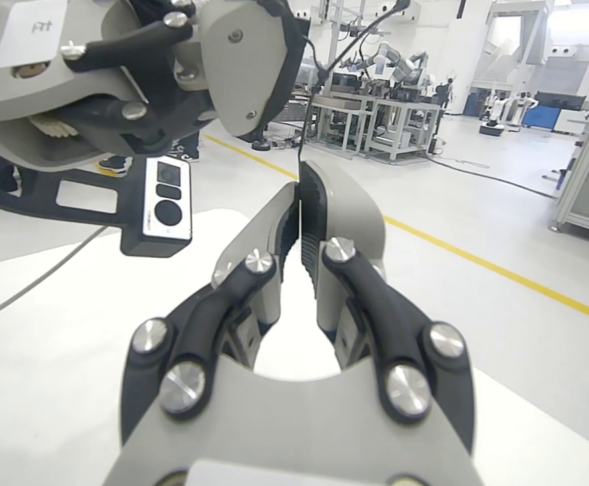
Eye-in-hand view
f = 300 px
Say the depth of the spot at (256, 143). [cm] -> It's roughly 381.3 centimeters from the lens.
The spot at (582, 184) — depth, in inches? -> It's about 91.0 inches away.
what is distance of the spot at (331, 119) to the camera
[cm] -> Somewhere near 437.1 centimeters.
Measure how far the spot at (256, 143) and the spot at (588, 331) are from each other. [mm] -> 3473 millimeters or so.
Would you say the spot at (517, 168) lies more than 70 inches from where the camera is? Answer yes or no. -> yes
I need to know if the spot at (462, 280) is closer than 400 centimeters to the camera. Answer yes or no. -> yes
